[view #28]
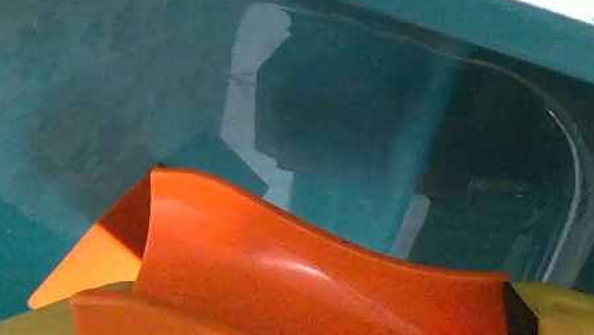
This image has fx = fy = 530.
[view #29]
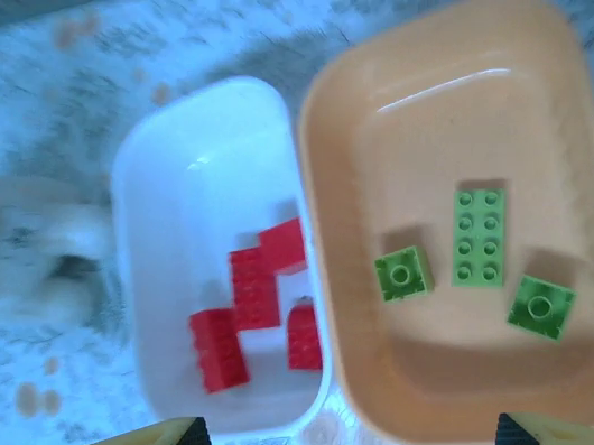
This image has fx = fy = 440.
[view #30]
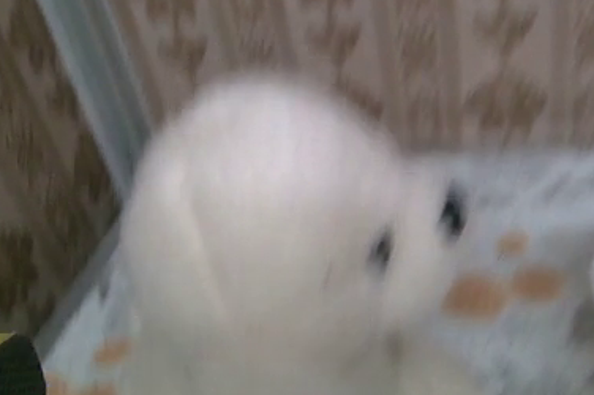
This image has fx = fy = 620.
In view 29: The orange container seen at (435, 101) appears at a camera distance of 30.7 cm.
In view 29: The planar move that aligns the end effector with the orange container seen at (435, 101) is 6.2 cm right and 4.9 cm up.
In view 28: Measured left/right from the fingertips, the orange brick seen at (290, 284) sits 0.5 cm left.
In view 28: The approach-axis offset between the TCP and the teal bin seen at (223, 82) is 5.4 cm.
